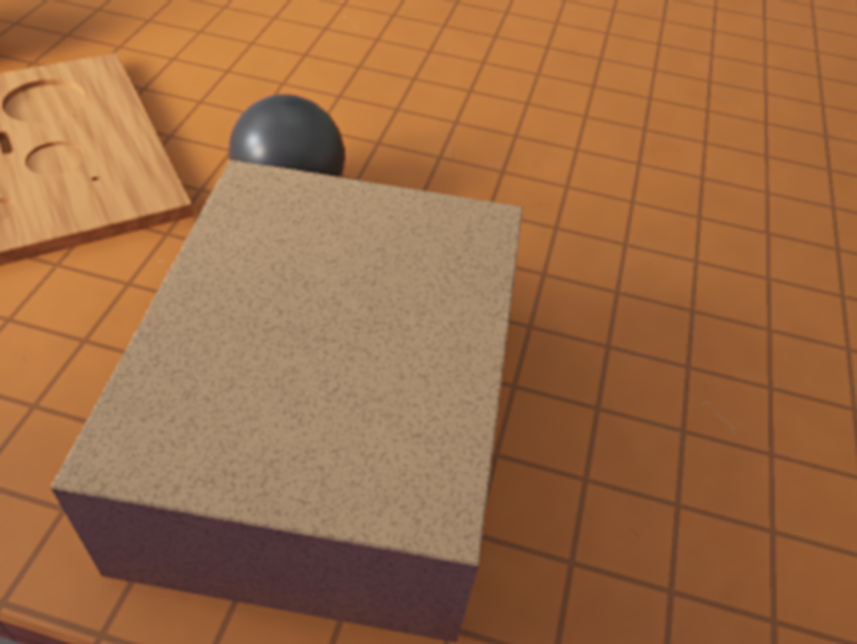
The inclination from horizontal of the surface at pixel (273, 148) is 50°.
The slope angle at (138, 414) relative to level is 0°.
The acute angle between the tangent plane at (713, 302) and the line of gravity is 90°.
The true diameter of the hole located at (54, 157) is 3.4 cm.
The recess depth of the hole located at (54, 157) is 0.3 cm.
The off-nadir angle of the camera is 42°.
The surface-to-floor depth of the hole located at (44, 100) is 0.5 cm.
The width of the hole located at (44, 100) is 5.1 cm.
